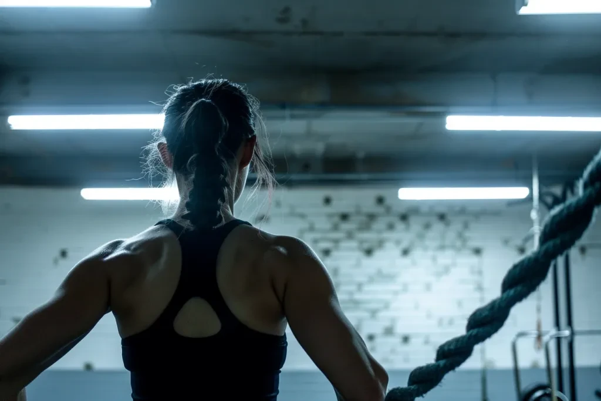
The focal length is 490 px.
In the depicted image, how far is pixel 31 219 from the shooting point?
7.20 metres

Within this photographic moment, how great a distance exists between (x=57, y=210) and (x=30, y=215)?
1.27 feet

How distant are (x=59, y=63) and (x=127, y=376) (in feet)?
14.6

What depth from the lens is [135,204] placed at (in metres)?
7.34

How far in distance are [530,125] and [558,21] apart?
0.92 meters

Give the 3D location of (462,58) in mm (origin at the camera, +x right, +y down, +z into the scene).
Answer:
(1325, -1164, 4012)

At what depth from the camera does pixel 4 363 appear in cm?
77

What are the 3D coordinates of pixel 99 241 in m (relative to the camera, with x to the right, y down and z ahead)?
(-2.94, 0.60, 7.17)

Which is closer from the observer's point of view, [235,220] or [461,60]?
[235,220]

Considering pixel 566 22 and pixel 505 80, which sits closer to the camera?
pixel 566 22

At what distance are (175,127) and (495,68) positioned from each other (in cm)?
392

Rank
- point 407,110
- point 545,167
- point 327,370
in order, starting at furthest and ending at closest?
point 545,167, point 407,110, point 327,370

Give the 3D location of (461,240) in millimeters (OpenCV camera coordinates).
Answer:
(2373, 590, 7238)

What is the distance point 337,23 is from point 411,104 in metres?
1.04

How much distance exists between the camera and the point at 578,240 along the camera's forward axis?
0.46 meters

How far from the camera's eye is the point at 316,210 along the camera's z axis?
7.27 metres

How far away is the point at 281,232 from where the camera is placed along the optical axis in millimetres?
7098

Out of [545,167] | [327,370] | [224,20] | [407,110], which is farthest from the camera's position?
[545,167]

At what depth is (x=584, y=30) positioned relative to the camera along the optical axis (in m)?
3.67

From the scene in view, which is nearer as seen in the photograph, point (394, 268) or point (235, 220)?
point (235, 220)

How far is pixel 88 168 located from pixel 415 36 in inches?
194

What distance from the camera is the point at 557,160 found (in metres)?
6.80

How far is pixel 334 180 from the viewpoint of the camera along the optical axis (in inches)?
286
